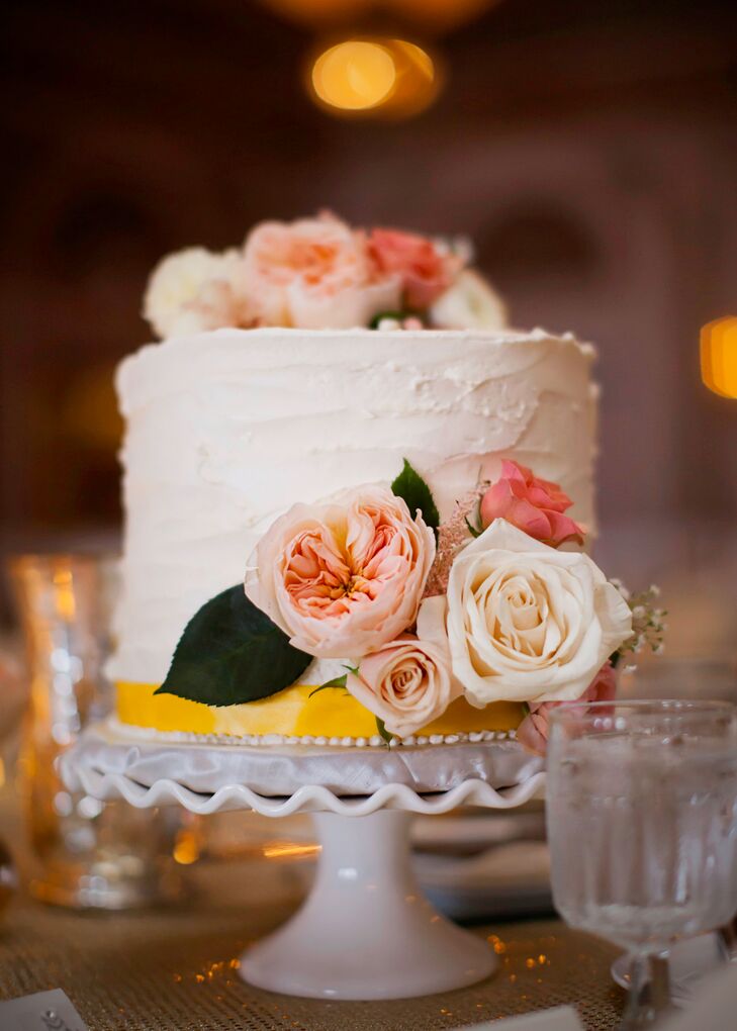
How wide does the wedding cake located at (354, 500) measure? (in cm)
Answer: 20.6
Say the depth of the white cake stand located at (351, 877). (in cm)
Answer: 84.5
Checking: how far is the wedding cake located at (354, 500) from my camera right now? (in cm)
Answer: 73.2
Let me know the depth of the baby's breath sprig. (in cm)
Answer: 75.3
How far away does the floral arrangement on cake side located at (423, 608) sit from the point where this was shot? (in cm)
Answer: 71.5
